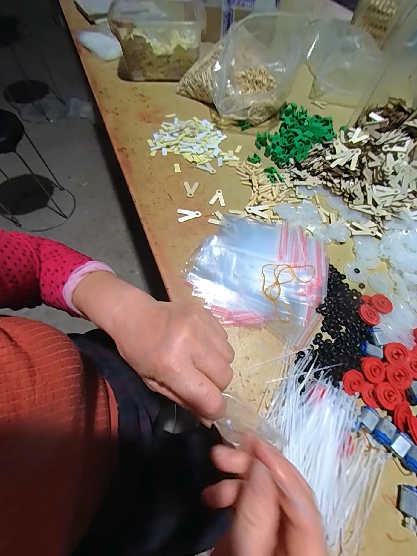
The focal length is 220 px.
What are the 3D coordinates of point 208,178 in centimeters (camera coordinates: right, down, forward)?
(0.0, -21.4, 47.7)

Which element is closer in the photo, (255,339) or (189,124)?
(255,339)

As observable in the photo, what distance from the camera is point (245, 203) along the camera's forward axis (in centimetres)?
44.6

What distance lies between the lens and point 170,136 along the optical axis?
524 millimetres

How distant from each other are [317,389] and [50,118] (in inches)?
92.93

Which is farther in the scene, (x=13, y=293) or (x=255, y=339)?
(x=255, y=339)

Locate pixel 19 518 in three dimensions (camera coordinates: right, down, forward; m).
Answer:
(-0.151, 0.192, 0.178)

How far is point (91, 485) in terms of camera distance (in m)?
0.271

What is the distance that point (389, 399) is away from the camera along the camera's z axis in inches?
11.55

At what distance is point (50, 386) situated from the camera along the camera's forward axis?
0.227 metres

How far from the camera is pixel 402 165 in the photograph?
447mm

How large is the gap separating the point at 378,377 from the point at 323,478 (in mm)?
145

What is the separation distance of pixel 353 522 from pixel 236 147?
64.7 cm

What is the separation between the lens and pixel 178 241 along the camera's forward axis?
399 millimetres

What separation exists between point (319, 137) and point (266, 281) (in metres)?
0.389

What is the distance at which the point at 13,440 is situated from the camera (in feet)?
0.611

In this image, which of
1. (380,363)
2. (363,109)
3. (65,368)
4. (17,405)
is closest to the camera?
(17,405)

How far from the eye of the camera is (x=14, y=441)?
187 mm

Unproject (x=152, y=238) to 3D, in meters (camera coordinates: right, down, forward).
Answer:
(-0.101, -0.072, 0.398)

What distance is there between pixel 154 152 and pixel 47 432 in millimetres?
520

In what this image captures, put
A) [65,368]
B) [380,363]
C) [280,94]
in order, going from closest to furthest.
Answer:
[65,368] < [380,363] < [280,94]

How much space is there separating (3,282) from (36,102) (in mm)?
2159
